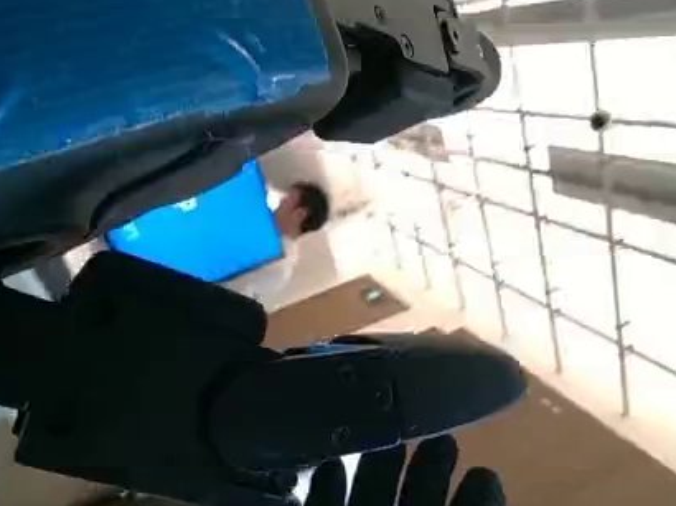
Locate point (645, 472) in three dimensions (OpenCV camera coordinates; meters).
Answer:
(1.200, 0.858, 2.502)

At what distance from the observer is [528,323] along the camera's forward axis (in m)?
3.843

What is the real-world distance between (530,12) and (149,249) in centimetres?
259.8

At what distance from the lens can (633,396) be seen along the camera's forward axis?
317.9cm

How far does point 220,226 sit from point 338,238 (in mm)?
3522

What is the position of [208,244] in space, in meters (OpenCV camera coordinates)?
(-0.259, -0.015, 1.289)

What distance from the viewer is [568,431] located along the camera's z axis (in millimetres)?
2744

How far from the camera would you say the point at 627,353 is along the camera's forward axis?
3161 mm

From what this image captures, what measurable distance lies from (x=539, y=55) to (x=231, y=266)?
254.3 cm

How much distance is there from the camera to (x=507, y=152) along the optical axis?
3.732 metres

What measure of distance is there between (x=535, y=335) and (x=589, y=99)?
54.17 inches

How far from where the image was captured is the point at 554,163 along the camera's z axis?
3.388 metres

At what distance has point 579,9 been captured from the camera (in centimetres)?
292.9

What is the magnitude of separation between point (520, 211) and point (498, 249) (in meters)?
0.346

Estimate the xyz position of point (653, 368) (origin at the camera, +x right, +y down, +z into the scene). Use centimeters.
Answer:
(146.9, 54.2, 303.5)

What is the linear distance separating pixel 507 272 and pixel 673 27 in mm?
1736

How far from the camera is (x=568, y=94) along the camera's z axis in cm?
321.9

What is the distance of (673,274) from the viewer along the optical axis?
286.2cm
